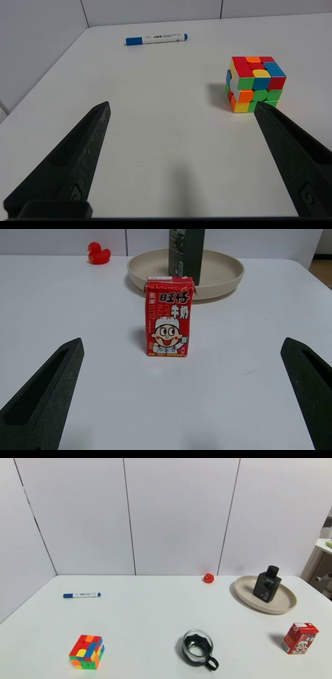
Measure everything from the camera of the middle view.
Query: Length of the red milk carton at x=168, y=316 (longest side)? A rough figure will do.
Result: About 92 millimetres, I think.
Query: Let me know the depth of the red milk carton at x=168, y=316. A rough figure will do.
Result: Its depth is about 285 millimetres.
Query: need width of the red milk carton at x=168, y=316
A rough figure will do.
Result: It's about 49 millimetres across.
